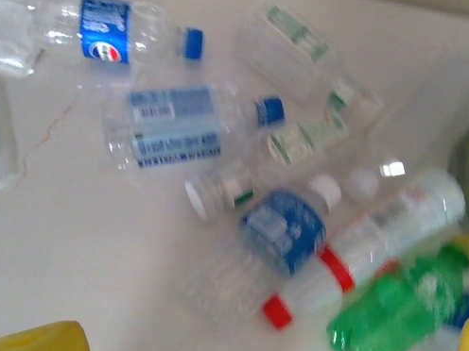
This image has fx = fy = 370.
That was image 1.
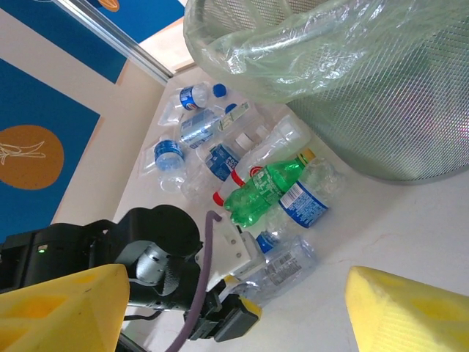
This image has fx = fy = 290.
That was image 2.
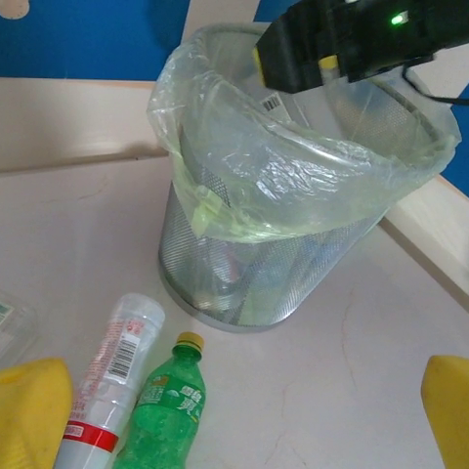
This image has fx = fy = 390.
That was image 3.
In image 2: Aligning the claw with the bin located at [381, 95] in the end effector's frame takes 11 centimeters to the right and 3 centimeters up.
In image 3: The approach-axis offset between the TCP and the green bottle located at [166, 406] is 17 centimeters.
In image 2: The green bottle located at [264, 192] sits 43 centimeters from the camera.
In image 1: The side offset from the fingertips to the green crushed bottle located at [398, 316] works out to 10 centimeters to the right.
